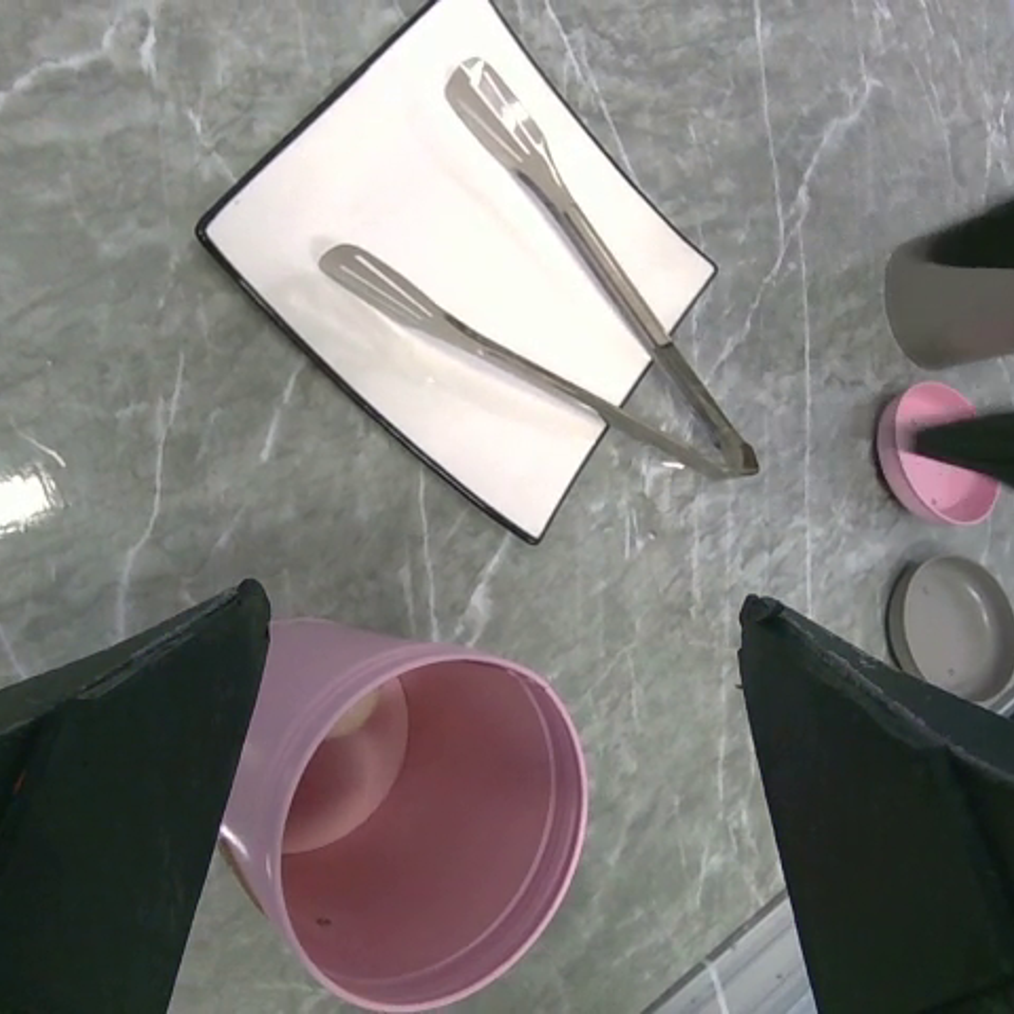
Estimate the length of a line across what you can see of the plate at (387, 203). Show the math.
Real span ≈ 21.1 cm
Edge pixels: (326, 106), (621, 402)
Span in pixels = sqrt((621 - 326)^2 + (402 - 106)^2) = 418 px
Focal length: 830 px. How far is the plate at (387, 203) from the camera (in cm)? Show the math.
Distance = focal length * real span / span in pixels = 830 * 21.1 / 418 = 41.9 cm
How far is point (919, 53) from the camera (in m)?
0.68
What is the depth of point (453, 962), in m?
0.26
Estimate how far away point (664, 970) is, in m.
0.48
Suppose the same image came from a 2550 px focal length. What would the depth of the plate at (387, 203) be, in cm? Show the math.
Distance = focal length * real span / span in pixels = 2550 * 21.1 / 418 = 128.7 cm
